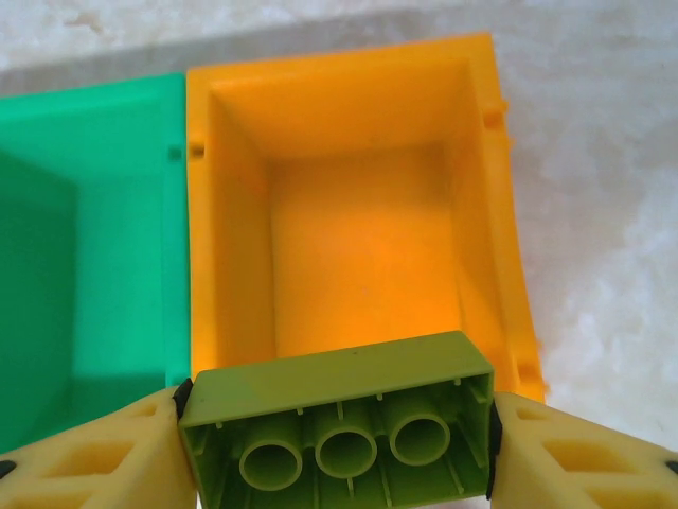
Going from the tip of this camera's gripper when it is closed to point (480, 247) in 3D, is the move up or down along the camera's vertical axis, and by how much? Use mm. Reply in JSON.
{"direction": "up", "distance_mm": 40}

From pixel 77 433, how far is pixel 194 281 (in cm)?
8.6

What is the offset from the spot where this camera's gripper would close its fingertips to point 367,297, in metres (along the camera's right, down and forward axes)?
(0.014, -0.015, 0.129)

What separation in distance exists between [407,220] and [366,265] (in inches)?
1.30

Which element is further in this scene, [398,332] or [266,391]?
[398,332]

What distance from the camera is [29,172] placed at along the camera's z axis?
0.714 ft

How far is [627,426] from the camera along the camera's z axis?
0.20 meters

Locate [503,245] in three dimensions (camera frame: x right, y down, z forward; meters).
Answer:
(0.057, -0.005, 0.145)

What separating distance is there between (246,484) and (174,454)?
22 millimetres

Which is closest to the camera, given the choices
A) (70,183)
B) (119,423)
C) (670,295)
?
(119,423)

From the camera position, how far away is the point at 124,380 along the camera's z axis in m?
0.23

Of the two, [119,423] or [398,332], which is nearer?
[119,423]

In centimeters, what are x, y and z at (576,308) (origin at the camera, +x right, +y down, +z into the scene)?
(12.1, 2.5, 21.0)

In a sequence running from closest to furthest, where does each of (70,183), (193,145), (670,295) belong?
(193,145)
(670,295)
(70,183)

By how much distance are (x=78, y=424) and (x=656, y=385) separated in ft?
1.00

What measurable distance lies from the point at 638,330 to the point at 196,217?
214 mm

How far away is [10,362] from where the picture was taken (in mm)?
200

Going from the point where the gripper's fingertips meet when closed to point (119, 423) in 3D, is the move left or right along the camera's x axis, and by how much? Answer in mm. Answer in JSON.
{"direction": "left", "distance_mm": 41}

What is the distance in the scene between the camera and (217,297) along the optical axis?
155 millimetres

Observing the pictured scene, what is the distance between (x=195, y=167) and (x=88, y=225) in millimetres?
133

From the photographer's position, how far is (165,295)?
0.513ft

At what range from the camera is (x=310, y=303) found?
226 mm

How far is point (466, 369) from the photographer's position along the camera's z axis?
0.08 m

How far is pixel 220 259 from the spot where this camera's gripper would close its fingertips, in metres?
0.09

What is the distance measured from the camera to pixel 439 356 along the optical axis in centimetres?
8.2

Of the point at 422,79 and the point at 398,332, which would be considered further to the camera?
the point at 398,332

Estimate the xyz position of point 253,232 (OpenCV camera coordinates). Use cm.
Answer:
(-4.1, -1.3, 20.2)
